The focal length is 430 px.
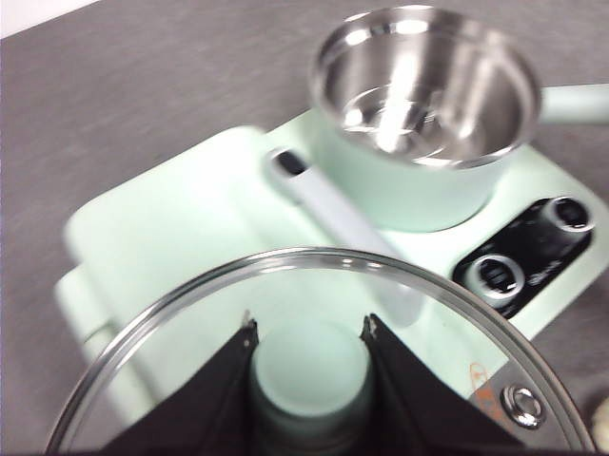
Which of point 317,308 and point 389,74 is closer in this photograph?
point 317,308

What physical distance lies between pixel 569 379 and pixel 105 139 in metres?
0.478

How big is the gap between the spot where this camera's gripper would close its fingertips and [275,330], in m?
0.023

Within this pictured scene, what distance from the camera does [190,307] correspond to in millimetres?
174

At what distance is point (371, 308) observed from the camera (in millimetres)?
202

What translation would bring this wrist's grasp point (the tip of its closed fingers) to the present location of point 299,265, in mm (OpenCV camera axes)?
(-6, -15, 49)

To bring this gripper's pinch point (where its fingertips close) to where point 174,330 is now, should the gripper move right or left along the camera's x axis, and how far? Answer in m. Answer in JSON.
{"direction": "left", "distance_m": 0.053}

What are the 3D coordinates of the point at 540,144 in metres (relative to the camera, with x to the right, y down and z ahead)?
(0.239, -0.088, 0.455)

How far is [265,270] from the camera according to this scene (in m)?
0.168

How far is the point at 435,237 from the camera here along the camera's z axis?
13.02 inches

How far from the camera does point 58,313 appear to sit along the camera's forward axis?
35.7cm

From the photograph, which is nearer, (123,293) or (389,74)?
(123,293)

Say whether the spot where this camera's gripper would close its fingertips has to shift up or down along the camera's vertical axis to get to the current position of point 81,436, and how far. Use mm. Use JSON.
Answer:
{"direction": "down", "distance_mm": 33}

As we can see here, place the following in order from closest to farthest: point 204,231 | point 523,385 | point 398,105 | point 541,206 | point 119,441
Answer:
point 119,441 → point 523,385 → point 204,231 → point 541,206 → point 398,105

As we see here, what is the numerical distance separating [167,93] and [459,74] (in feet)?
1.030

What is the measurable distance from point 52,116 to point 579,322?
549 millimetres

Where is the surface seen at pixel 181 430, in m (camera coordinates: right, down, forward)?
(-0.021, 0.033, 0.071)

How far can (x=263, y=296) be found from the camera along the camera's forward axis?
183 mm

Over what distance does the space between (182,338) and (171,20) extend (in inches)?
20.37

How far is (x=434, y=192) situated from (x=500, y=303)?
88 millimetres

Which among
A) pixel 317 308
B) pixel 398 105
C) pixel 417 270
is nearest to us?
pixel 417 270

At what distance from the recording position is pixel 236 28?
0.549 meters

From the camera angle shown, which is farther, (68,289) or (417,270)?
(68,289)

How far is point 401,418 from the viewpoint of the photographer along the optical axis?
0.076 meters

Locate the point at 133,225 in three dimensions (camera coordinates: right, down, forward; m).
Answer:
(-0.121, -0.002, 0.296)

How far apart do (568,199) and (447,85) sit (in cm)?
13.0

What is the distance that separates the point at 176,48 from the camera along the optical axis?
0.528 m
